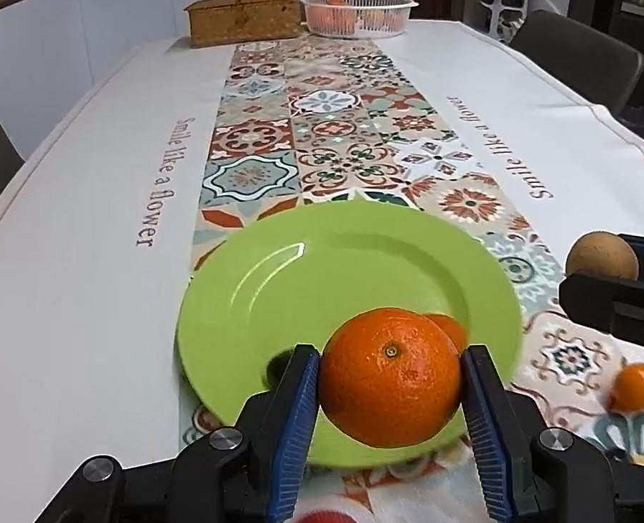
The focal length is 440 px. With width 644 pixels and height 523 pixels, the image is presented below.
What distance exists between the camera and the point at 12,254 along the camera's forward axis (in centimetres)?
36.7

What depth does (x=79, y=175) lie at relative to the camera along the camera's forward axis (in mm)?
474

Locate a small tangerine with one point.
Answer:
[453,326]

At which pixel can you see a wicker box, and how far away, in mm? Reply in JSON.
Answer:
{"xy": [243, 16], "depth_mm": 848}

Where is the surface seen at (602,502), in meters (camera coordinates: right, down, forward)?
(0.044, 0.041, 0.054)

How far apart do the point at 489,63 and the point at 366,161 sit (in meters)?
0.48

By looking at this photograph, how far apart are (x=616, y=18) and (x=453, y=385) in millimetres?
2113

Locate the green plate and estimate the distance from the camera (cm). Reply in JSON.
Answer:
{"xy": [322, 274], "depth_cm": 31.6}

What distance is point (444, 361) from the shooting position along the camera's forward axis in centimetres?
10.7

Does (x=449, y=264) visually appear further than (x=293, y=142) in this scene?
No

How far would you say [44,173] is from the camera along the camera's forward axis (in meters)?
0.49

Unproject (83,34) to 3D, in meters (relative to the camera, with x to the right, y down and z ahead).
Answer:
(-1.069, -0.943, 1.519)

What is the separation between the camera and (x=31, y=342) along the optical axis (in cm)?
28.6

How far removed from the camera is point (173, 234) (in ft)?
1.22

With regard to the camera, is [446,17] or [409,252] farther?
[446,17]

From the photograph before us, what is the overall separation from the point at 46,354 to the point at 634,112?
2466 millimetres

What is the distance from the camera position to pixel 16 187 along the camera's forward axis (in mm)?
468

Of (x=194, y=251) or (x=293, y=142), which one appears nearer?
(x=194, y=251)

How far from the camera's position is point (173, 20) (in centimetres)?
162.3

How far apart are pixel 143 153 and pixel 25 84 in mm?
1073
